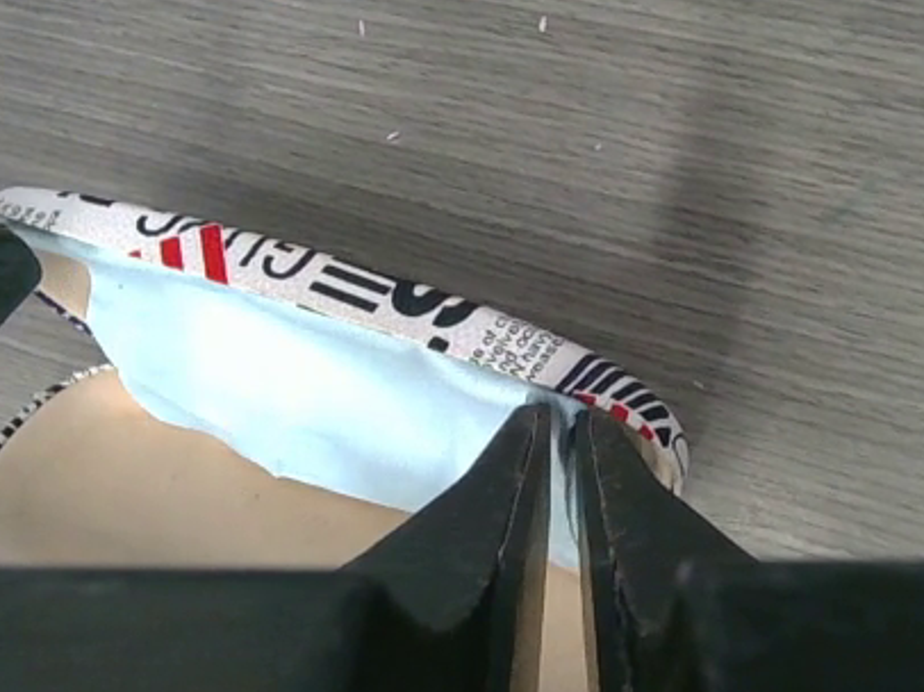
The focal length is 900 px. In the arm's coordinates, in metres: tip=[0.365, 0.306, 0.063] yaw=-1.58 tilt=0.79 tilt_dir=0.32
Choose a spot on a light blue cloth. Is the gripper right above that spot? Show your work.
Light blue cloth: at (347, 408)
Where the gripper would land: (561, 429)
Error right in the picture: about -0.060 m
Error up in the picture: about -0.008 m (as if seen from straight overhead; perspective puts the point's pixel above the landing spot)
Picture right, in the arm's axes = (cos(yaw), sin(yaw)) = (cos(-1.58), sin(-1.58)) = (-0.009, -1.000)
Picture up, in the arm's axes = (-sin(yaw), cos(yaw)) = (1.000, -0.009)
Move = error right * picture right + error up * picture up = -0.060 * (-0.009, -1.000) + (-0.008) * (1.000, -0.009) = (-0.007, 0.060) m
Target = tip + move = (0.365, 0.306) + (-0.007, 0.060) = (0.358, 0.366) m
Distance to move = sqrt((-0.007)^2 + 0.060^2) = 0.060 m
Lined up (within 0.02 m)? 0.060 >= 0.02, so no
